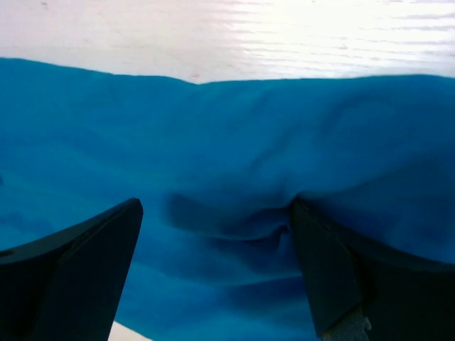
Can you see the cloth? yes
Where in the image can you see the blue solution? The camera can't see the blue solution from here.
